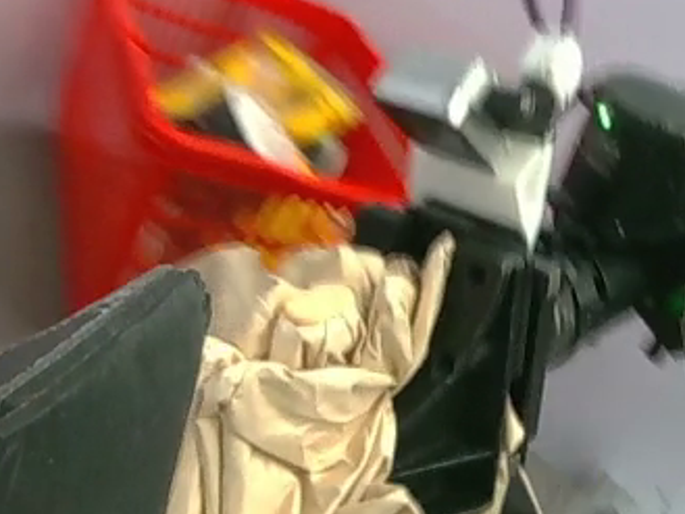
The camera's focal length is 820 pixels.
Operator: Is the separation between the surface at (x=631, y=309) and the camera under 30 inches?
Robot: Yep.
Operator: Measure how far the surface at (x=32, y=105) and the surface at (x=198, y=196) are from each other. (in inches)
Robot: 17.1 inches.
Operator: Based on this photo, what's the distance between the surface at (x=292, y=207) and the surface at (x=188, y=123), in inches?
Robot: 4.1 inches.
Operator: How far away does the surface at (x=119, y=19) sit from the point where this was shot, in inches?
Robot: 26.9 inches.
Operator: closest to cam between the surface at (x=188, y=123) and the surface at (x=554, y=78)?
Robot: The surface at (x=554, y=78).
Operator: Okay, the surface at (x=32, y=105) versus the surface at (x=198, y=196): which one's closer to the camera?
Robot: The surface at (x=198, y=196).
